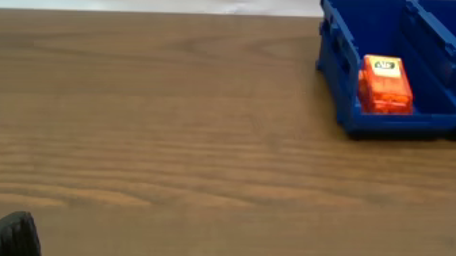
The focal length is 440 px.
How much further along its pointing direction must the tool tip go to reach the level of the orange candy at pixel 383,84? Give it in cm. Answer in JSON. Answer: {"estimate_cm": 28.8}
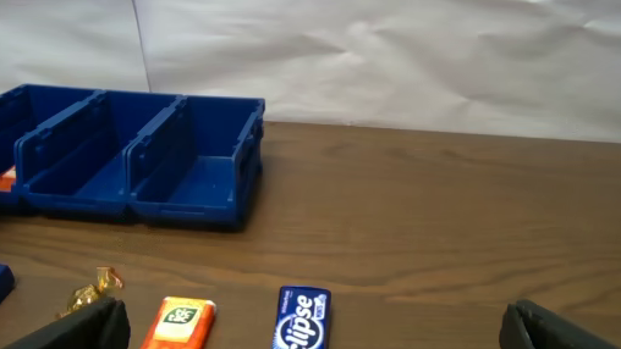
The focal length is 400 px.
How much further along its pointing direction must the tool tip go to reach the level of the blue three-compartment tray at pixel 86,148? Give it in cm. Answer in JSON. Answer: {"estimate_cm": 32.4}
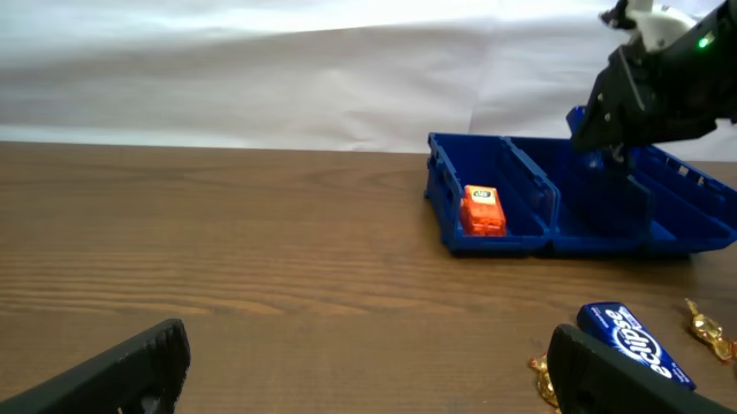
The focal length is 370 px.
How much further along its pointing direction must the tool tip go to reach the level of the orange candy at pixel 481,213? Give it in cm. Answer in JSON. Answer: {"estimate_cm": 28.5}
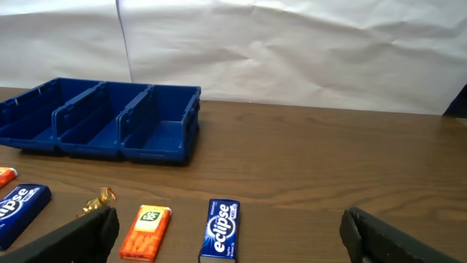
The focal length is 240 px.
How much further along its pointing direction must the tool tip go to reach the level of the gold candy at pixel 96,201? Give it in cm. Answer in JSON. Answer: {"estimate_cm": 14.8}
